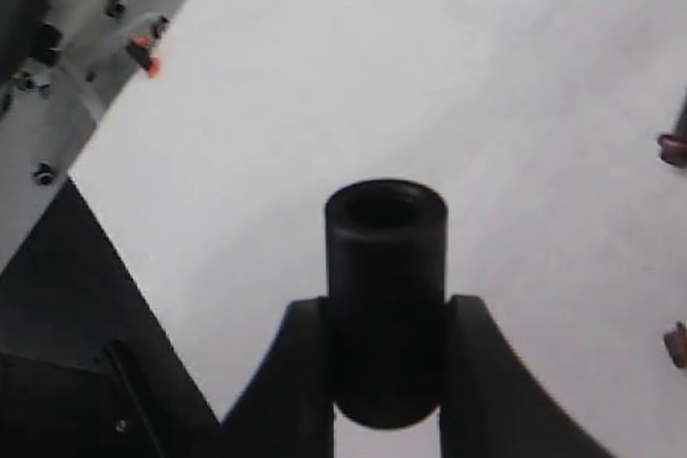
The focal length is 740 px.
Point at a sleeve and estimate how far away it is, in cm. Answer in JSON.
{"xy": [385, 247], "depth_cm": 9.9}
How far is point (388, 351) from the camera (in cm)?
10.4
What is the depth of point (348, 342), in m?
0.106
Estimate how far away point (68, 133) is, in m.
2.337
